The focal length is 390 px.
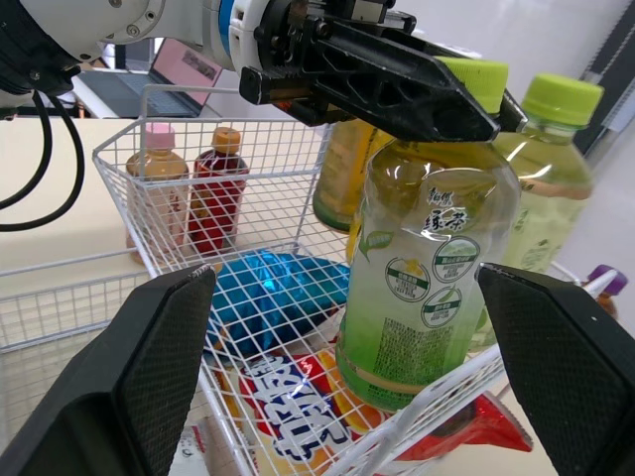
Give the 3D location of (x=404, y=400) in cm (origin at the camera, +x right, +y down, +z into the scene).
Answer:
(3.8, 7.3, 17.5)

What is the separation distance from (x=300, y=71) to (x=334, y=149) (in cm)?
11.2

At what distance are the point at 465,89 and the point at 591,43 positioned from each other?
2.255 ft

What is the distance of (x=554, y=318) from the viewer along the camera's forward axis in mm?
72

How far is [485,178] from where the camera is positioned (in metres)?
0.128

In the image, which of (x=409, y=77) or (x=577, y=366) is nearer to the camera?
(x=577, y=366)

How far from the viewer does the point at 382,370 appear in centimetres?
17.2

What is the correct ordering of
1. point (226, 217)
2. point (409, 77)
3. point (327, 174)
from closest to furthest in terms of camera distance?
point (409, 77)
point (327, 174)
point (226, 217)

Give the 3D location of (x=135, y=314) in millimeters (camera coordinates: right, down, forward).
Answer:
(-32, 13, 68)

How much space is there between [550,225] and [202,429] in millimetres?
272

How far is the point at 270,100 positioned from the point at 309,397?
0.612ft

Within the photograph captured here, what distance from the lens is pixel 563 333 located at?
0.069m

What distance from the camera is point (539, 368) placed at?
0.251 ft

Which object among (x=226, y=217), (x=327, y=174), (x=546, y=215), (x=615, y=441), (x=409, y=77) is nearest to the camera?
(x=615, y=441)

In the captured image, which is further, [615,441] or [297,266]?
[297,266]

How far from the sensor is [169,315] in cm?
7.0

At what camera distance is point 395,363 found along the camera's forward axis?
0.167 m

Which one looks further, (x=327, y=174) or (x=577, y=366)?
(x=327, y=174)

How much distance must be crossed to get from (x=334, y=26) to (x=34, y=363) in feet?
1.113

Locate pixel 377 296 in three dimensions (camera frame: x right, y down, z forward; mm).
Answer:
(24, 23, 158)

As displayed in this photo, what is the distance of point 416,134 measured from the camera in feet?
0.390

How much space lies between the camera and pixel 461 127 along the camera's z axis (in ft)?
0.358
